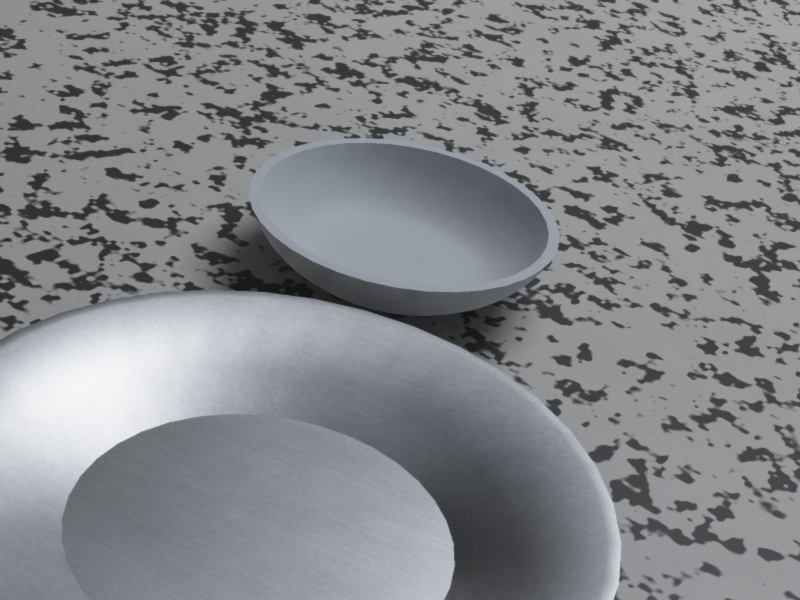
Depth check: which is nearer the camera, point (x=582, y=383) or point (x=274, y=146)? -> That would be point (x=582, y=383).
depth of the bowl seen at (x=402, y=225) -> Close to 44.1 centimeters.
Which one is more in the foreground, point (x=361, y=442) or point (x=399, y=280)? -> Point (x=361, y=442) is closer to the camera.
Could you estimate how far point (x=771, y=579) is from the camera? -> That's 33.6 centimeters.
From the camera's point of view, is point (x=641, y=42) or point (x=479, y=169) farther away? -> I'd go with point (x=641, y=42).
